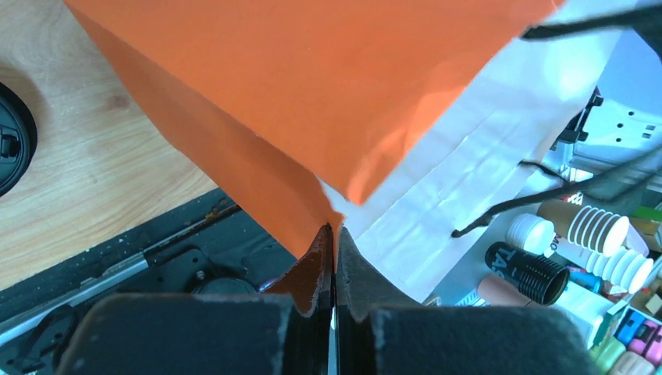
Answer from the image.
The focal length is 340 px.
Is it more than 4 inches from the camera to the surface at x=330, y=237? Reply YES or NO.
YES
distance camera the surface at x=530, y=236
28.2 inches
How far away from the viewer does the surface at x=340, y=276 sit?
3.5 inches
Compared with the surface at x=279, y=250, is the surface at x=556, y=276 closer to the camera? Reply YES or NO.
NO
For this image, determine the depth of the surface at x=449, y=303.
28.4 inches
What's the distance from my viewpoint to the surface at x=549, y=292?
25.4 inches
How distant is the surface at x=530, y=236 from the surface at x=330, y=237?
28.7 inches
